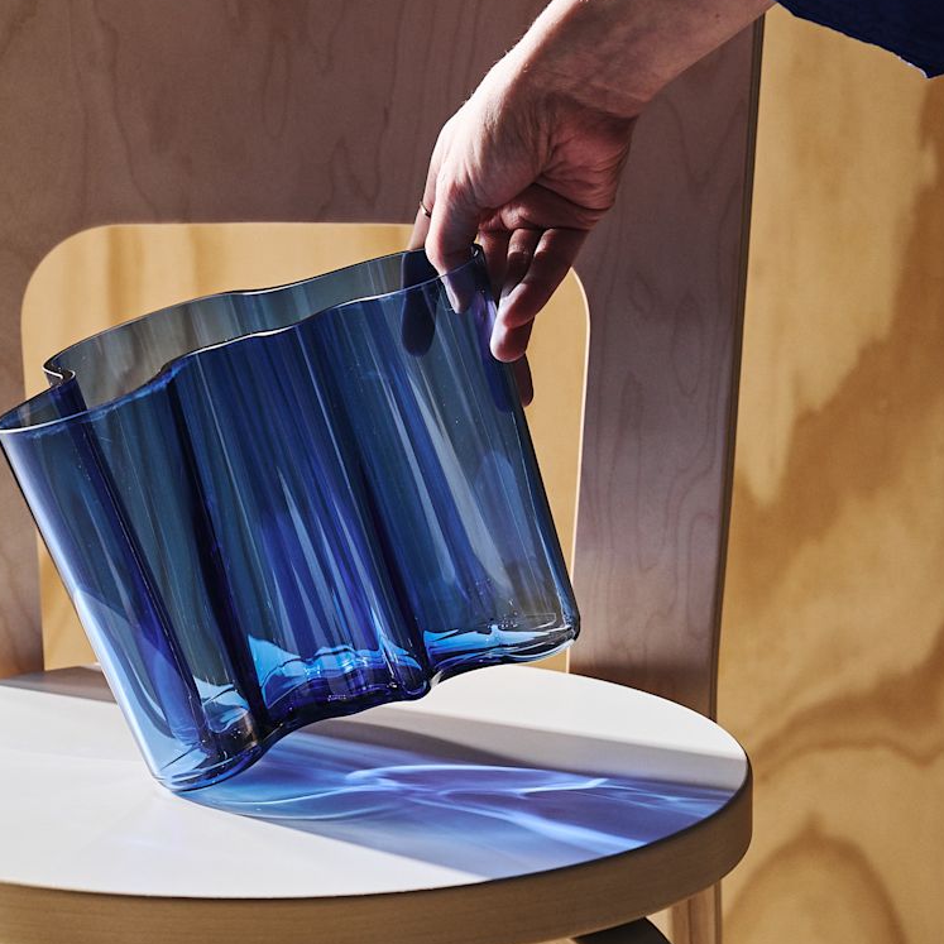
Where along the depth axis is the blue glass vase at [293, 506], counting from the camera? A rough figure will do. 148cm
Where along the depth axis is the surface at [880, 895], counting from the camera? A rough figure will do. 210cm
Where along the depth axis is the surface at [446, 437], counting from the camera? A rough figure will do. 151cm
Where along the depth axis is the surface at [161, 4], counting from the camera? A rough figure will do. 164cm
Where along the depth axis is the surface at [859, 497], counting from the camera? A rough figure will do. 202cm
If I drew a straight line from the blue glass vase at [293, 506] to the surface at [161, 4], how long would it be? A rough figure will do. 28cm
